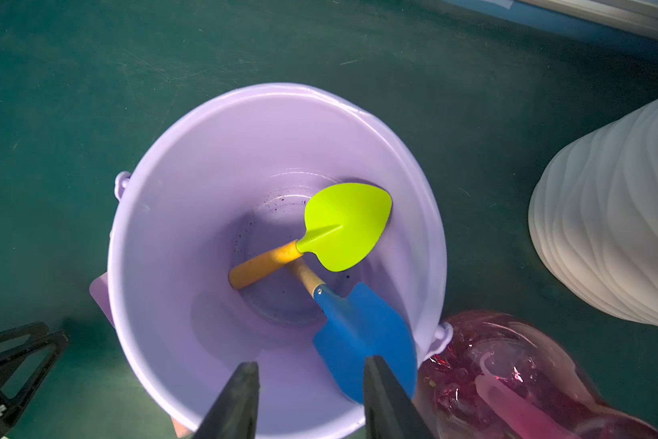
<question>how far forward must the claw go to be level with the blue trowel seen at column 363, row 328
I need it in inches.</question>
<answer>Roughly 2.6 in ahead of the tips.</answer>
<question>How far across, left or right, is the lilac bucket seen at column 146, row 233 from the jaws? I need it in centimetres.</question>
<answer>10.8 cm to the left, more or less.</answer>
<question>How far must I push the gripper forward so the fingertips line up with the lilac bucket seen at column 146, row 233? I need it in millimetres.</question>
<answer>Something like 103 mm.</answer>
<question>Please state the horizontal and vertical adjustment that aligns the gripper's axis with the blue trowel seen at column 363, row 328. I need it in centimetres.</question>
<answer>Go 4.1 cm to the right and 4.6 cm down.</answer>
